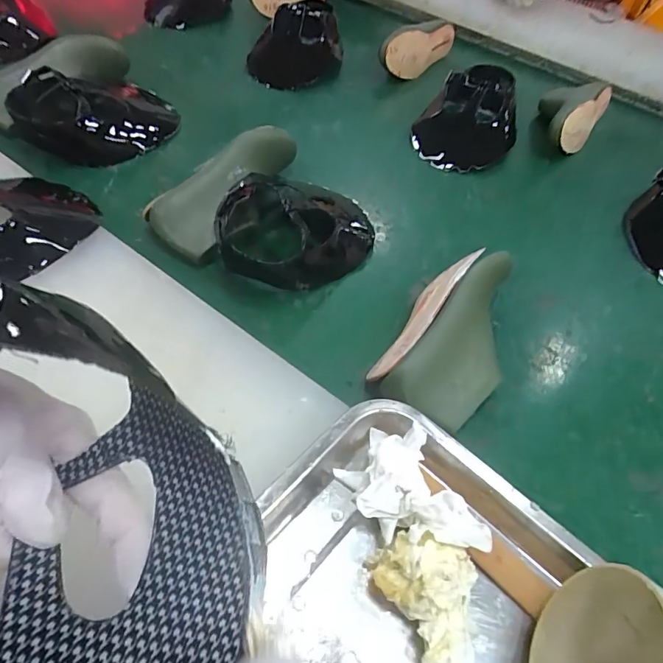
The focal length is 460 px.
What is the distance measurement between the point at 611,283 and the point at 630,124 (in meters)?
0.42

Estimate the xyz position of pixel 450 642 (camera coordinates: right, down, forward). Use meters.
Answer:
(0.066, 0.173, 0.255)

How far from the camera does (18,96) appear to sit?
23.40 inches

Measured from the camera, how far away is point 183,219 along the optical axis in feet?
1.65

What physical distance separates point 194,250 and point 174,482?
0.35m

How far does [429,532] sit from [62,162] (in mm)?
630

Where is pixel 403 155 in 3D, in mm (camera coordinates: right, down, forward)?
(106, -260, 675)

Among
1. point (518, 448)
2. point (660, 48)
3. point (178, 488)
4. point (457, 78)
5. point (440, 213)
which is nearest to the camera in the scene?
point (178, 488)

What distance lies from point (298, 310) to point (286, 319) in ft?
0.06

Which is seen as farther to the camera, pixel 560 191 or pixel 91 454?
pixel 560 191

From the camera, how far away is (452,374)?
1.322ft

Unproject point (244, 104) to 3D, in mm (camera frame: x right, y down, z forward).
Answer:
(-142, -372, 751)

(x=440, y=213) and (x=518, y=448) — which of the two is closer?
(x=518, y=448)

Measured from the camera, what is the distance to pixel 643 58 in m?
0.81

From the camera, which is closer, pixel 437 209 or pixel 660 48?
pixel 437 209

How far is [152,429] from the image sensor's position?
202 millimetres

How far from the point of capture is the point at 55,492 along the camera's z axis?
0.19m

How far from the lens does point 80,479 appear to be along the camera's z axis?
0.651ft

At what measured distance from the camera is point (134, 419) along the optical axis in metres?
0.20

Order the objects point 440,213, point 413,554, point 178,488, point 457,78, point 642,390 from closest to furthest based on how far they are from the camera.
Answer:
point 178,488, point 413,554, point 642,390, point 440,213, point 457,78

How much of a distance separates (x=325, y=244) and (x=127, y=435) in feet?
1.08

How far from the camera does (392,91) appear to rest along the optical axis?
76.8cm

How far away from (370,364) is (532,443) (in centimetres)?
16.1
